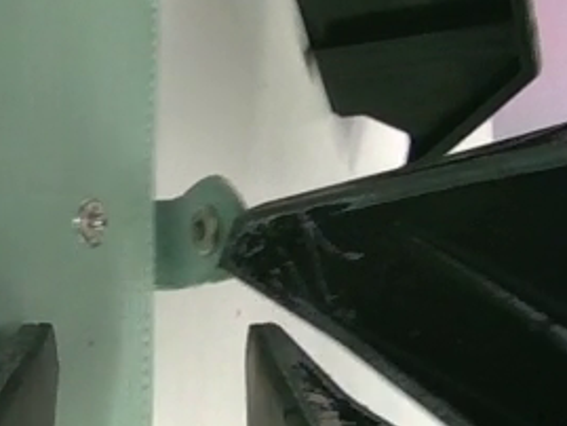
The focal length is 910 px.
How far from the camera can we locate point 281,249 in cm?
17.4

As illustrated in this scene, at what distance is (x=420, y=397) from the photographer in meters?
0.165

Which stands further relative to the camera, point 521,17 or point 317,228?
point 521,17

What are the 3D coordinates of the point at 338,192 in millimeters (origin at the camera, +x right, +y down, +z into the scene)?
(9, -4, 169)

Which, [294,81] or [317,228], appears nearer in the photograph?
[317,228]

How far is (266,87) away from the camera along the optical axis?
0.985 feet

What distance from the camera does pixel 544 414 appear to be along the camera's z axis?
161 mm

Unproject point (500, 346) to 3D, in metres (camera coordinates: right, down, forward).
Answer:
(0.037, 0.023, 0.163)

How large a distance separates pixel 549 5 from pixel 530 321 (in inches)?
28.20

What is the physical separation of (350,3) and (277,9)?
2.9 cm

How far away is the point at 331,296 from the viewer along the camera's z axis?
0.565ft

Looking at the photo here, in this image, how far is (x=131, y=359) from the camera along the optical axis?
0.178 meters

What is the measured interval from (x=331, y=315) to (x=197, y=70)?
0.104 meters

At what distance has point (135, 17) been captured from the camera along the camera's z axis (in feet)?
0.597

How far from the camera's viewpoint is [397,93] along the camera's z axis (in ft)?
1.132

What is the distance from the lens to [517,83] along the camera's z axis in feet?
1.070

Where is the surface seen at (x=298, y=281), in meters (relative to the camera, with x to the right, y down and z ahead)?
(0.002, 0.013, 0.174)

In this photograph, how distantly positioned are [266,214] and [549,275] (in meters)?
0.051

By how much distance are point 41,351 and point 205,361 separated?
12.2cm

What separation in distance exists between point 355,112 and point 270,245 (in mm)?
191
